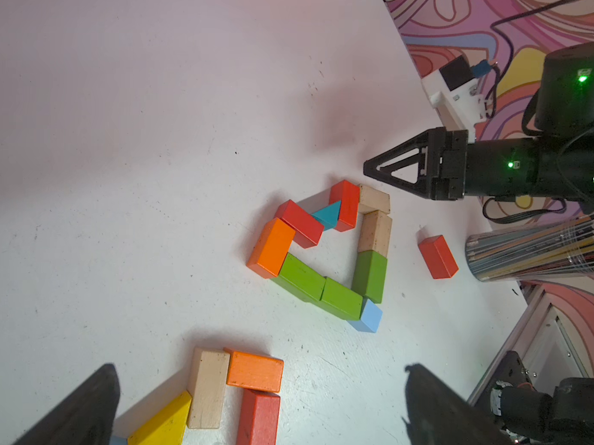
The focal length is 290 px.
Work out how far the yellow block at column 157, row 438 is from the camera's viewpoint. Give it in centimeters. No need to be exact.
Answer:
24
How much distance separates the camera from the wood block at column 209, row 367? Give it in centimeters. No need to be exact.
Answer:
27
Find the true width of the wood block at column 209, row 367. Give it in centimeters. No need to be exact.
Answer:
3
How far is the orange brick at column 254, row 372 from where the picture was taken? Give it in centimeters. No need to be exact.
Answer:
29
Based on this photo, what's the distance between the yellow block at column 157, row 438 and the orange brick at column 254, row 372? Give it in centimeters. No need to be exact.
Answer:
10
